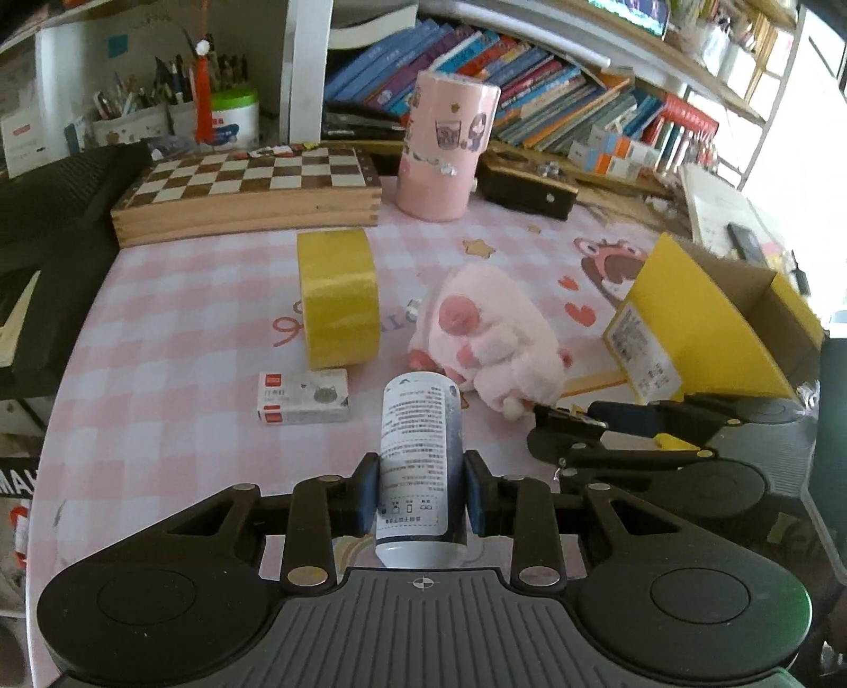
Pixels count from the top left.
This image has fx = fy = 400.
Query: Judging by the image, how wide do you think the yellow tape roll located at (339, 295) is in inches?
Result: 1.7 inches
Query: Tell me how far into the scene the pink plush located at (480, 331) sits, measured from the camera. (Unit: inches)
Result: 8.6 inches
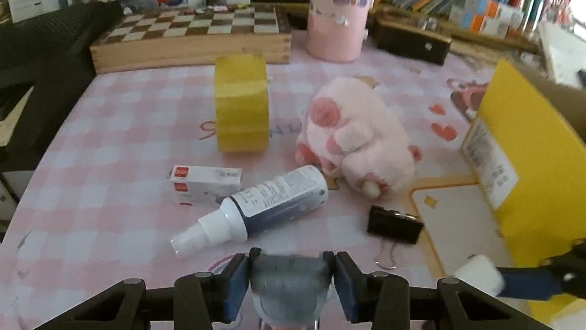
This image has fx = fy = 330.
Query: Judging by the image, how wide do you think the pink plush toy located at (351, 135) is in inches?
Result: 3.7 inches
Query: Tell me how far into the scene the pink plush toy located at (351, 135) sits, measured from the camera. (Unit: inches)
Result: 9.3 inches
